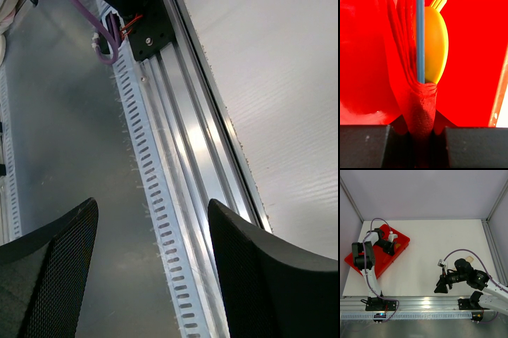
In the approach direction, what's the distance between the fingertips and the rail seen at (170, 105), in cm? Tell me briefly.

Around 22.2 cm forward.

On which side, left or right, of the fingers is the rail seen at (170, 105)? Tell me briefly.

Right, as far as I can tell.

